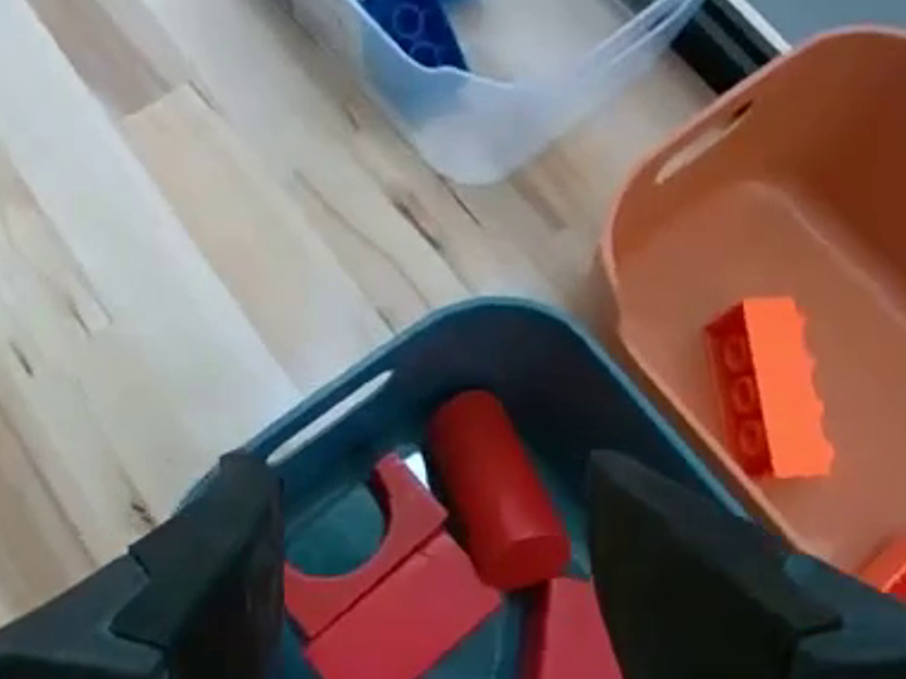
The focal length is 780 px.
Question: If the orange bin at (871, 187) were slid straight up to the top edge of the photo, would it still be in the right half?
Answer: Yes.

Question: Should the camera swing left or right to carry the teal bin at (292, 441) away from the centre of the view?
Answer: Right.

